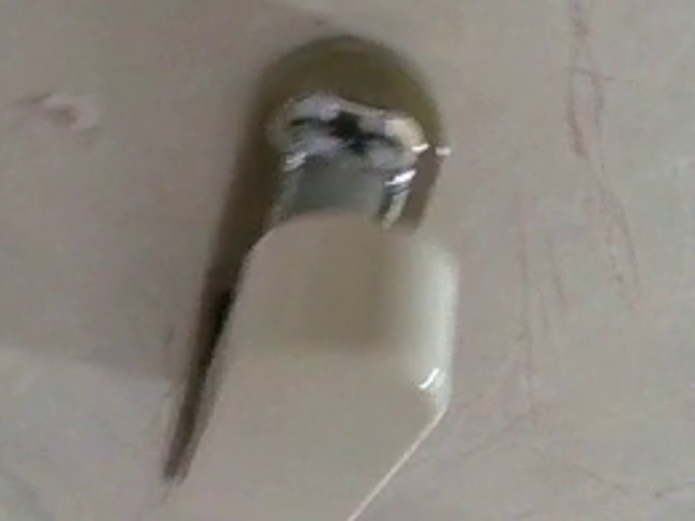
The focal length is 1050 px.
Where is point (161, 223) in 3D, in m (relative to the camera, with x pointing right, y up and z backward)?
(-0.028, 0.006, -0.153)

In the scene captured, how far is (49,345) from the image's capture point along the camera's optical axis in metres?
0.16

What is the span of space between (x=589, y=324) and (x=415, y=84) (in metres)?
0.05

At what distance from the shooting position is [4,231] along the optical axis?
0.501 feet

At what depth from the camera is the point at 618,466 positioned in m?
0.18

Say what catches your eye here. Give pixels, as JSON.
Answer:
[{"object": "stapler", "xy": [327, 375]}]

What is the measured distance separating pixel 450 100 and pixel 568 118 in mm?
17

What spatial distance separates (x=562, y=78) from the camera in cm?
14.7

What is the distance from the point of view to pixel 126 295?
159 millimetres

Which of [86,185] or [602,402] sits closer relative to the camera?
[86,185]

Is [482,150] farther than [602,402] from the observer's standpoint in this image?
No

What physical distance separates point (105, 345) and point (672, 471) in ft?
0.31

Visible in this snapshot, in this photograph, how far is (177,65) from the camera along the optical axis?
142mm

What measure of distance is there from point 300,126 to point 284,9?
0.052 ft

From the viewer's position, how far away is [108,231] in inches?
6.05

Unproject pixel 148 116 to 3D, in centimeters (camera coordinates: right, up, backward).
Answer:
(-2.8, 2.0, -14.6)

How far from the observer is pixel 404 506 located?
7.10 inches
